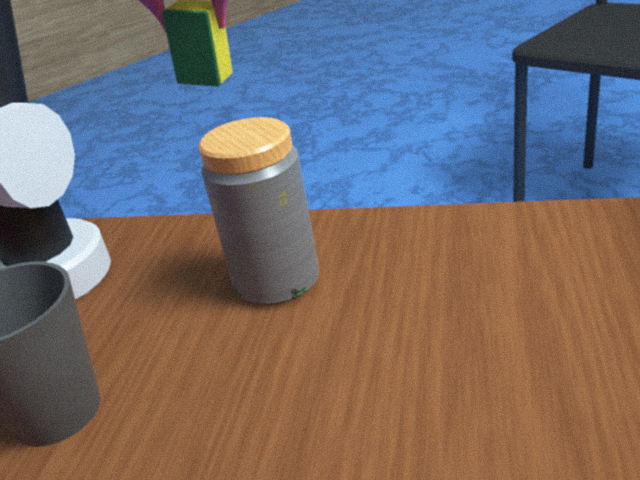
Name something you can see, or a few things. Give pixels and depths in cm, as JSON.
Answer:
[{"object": "jar", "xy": [260, 209], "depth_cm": 42.8}]

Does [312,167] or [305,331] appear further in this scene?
[312,167]

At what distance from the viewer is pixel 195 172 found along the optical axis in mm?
2236

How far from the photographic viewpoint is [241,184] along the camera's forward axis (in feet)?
1.371

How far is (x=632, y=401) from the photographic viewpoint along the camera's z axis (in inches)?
13.98

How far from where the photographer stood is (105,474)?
36.7 centimetres

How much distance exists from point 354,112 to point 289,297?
209.1 cm

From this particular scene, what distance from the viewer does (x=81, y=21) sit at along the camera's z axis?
3345 mm

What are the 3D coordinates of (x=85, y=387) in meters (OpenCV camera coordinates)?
(-0.145, 0.091, 0.394)

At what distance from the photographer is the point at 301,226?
45.4 cm

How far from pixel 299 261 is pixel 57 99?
3.152m

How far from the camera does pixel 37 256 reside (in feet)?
1.668

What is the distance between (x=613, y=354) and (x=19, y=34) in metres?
3.404

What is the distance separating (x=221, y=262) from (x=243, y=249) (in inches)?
3.79

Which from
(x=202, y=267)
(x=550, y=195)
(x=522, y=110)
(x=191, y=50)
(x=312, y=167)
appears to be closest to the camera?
(x=202, y=267)

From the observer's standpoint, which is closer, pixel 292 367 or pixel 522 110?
pixel 292 367

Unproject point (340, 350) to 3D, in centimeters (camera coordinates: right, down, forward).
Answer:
(1.4, 7.4, 42.5)

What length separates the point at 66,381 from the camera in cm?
37.7
